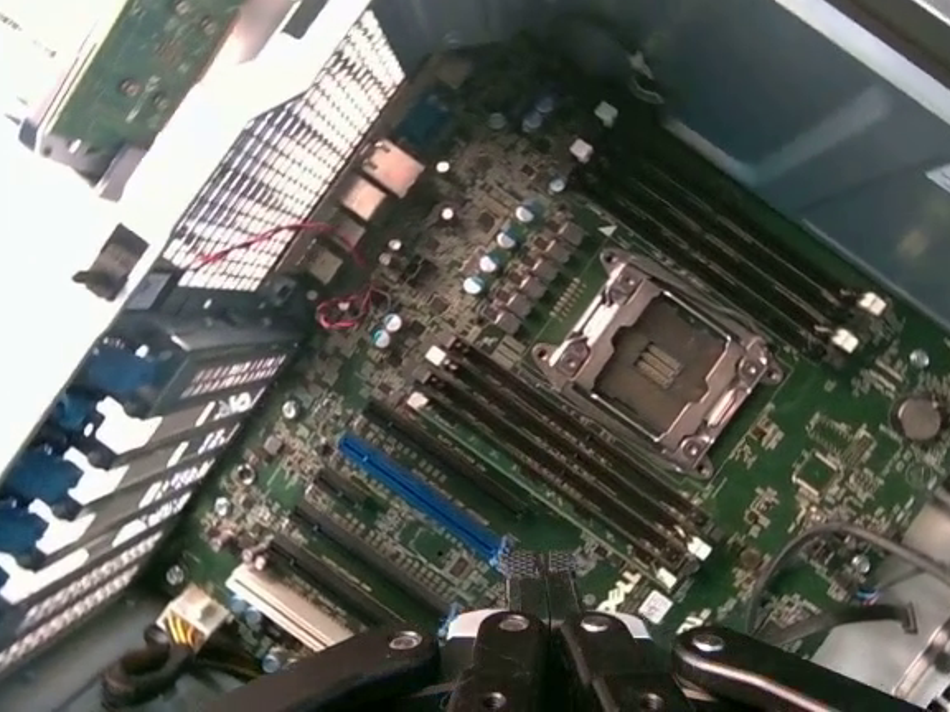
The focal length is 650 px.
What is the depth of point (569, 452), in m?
0.305
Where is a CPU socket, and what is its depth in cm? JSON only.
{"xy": [660, 361], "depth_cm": 30.9}
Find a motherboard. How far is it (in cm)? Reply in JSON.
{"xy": [586, 356], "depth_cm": 30.6}
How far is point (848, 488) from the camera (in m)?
0.307
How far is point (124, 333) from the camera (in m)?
0.200
